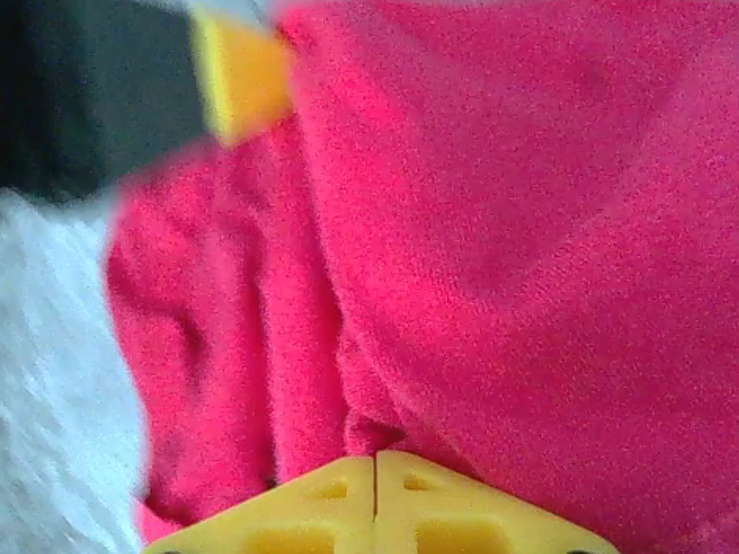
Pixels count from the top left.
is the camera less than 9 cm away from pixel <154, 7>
No
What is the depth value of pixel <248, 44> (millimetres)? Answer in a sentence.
From the viewpoint of this photo, pixel <248, 44> is 171 mm away.
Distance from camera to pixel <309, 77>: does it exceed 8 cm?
Yes
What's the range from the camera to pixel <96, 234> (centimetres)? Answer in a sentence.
Pixel <96, 234> is at a depth of 46.3 cm.
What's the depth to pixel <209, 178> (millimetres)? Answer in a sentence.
The camera sees pixel <209, 178> at a depth of 355 mm.
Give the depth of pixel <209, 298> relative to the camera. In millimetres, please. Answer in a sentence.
Pixel <209, 298> has a depth from the camera of 330 mm.
